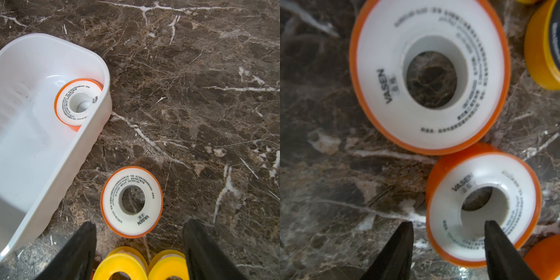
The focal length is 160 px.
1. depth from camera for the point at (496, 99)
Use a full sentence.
The z-distance from the camera to the point at (496, 99) is 7.5 cm.
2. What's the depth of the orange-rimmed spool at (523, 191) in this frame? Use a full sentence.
The orange-rimmed spool at (523, 191) is at a depth of 8.7 cm.
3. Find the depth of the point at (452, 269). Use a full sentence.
The point at (452, 269) has a depth from the camera of 12.7 cm.
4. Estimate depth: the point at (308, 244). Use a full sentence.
The range from the camera to the point at (308, 244) is 11.8 cm.
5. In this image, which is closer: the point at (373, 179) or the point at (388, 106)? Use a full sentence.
Of the point at (373, 179) and the point at (388, 106), the shallower in depth is the point at (388, 106).
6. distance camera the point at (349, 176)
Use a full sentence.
The distance between the camera and the point at (349, 176) comes out to 10.8 cm.
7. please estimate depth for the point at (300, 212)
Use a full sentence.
The camera depth at the point at (300, 212) is 11.3 cm.
